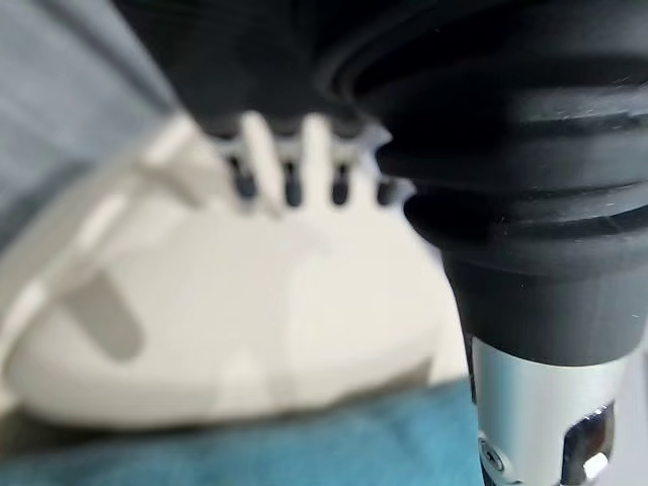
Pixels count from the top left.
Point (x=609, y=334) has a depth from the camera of 74 millimeters.
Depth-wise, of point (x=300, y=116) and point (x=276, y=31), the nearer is point (x=276, y=31).
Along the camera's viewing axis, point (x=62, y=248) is 202 millimeters out.
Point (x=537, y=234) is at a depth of 61 millimeters.
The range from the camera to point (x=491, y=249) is 66 millimeters.
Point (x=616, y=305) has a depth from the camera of 70 millimeters.
